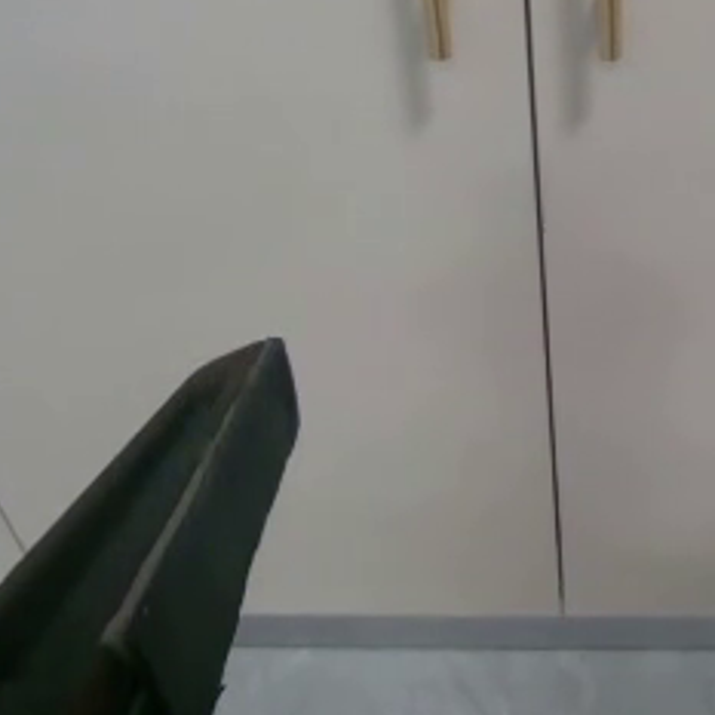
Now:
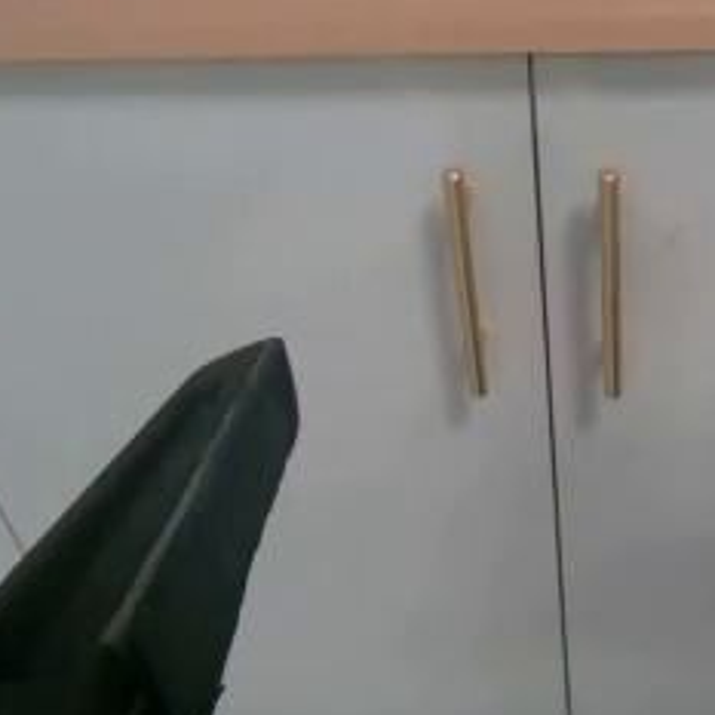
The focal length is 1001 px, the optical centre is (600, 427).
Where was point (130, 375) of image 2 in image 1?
[12, 57]
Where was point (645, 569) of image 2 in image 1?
[650, 345]
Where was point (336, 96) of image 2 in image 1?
out of view
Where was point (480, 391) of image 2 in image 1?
[442, 54]
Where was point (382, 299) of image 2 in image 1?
out of view
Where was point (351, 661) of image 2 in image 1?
[300, 480]
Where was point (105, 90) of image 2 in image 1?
out of view
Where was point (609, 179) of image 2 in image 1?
out of view
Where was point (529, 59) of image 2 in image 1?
out of view
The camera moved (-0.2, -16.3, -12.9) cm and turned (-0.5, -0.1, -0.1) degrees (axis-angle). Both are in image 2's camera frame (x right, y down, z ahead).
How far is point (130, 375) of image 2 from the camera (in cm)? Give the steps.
Match in image 1: (12, 57)
Lens distortion: too large to triangulate
Depth ≈ 63.0 cm
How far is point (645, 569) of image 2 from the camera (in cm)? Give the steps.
Match in image 1: (650, 345)
Lens distortion: small
Without the rotation = (650, 345) rotated by (0.5, 0.1, 0.1) degrees = (652, 336)
Disparity in y = 336 - 569 = -233 px
Pixels from centre = 336 - 427 = -91 px
Depth = (focal length * move down - pixels from centre * move ahead) / disparity = (1001 * (-16.3) - (-91) * (-12.9)) / (-233) = (-16316.3 - 1173.9) / (-233) = -17490.2 / (-233) = 75.1 cm
